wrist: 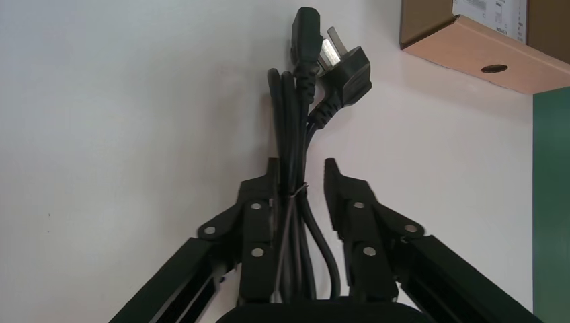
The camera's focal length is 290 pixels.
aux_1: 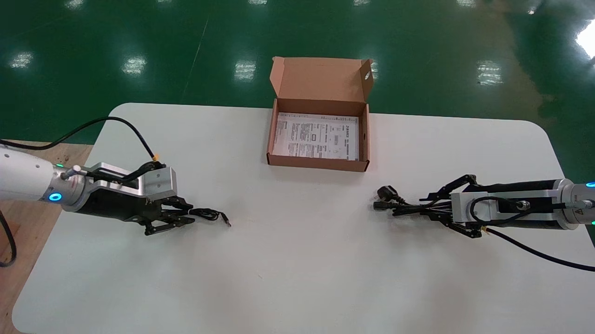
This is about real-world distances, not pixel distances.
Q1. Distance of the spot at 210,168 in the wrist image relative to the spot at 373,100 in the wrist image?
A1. 14.2 cm or so.

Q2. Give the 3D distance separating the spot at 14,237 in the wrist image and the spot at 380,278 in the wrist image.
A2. 17.5 cm

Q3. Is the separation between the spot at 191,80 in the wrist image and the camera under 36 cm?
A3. yes

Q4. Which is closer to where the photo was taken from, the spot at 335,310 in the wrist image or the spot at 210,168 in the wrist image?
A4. Closer: the spot at 335,310 in the wrist image

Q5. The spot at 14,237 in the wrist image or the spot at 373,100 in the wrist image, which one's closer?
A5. The spot at 14,237 in the wrist image is nearer the lens.

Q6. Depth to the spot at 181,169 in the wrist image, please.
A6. The spot at 181,169 in the wrist image sits about 18.1 cm away.

